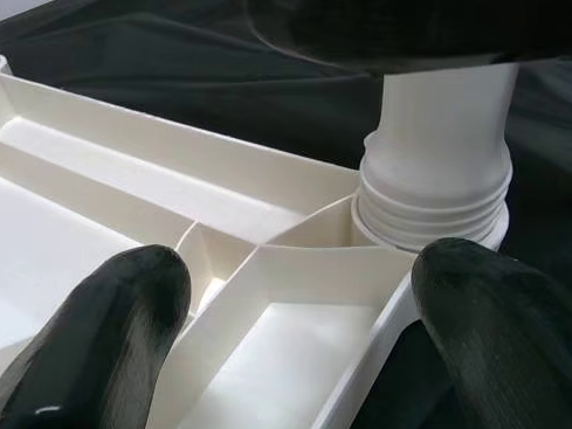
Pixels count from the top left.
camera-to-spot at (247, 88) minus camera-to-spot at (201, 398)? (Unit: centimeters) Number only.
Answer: 16.3
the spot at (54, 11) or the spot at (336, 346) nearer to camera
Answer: spot at (336, 346)
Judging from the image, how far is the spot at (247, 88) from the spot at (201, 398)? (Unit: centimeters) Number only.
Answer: 21.9
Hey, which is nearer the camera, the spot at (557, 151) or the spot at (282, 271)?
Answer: spot at (282, 271)
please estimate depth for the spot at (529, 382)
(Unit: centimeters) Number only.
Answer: 6.5
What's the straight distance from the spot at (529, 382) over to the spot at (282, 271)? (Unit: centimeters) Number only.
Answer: 11.3
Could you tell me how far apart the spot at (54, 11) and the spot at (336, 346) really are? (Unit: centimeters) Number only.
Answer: 53.2
